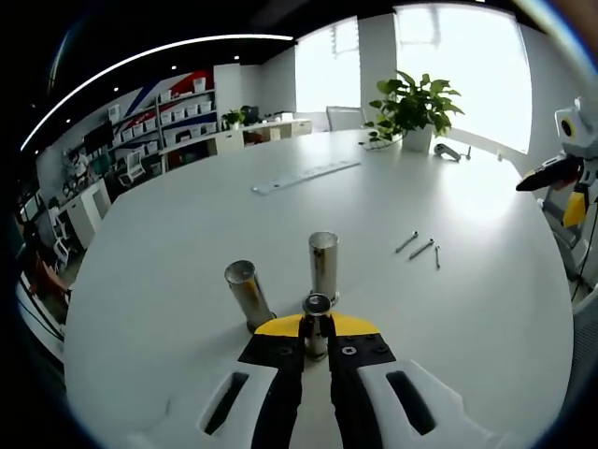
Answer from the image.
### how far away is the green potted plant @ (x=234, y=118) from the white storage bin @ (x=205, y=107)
About 2.041 m, straight-line.

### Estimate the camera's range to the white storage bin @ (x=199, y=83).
Around 3.160 m.

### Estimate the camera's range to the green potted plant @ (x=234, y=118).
Its depth is about 2.537 m.

